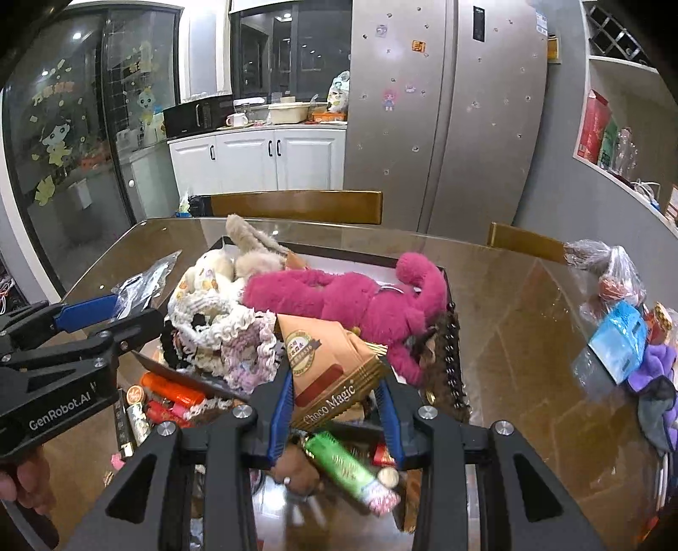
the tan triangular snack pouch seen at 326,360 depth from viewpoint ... 3.9 in
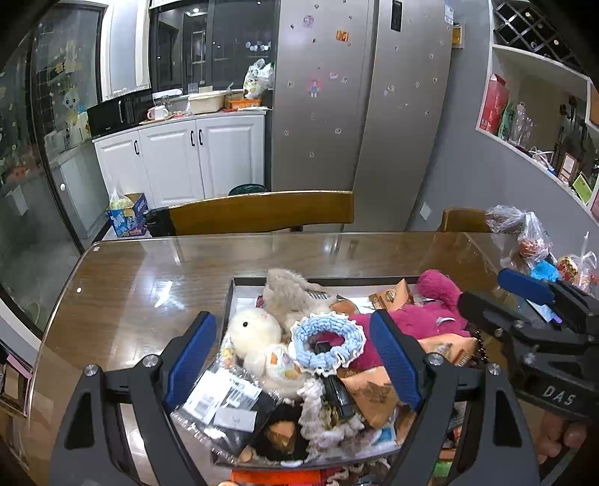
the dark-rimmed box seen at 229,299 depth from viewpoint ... 10.0 in
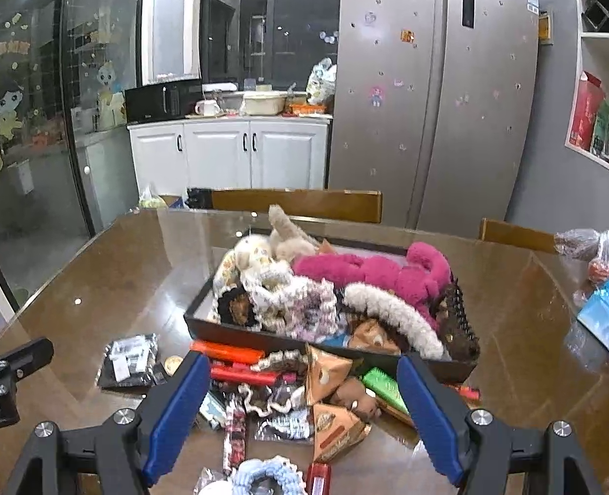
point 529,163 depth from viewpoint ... 43.6 in
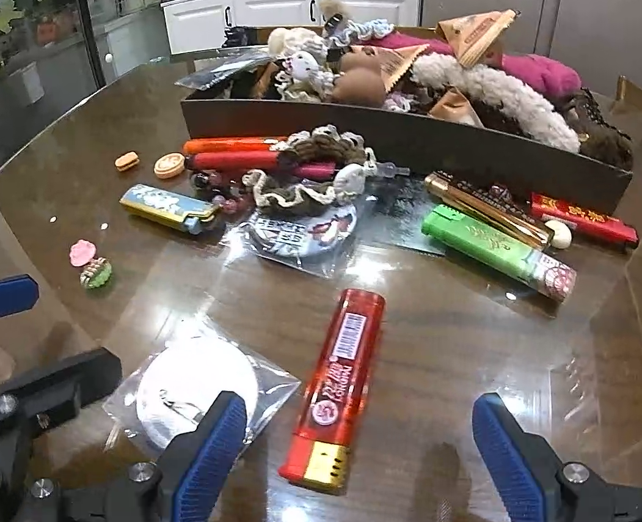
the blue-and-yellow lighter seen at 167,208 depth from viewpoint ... 8.1 in
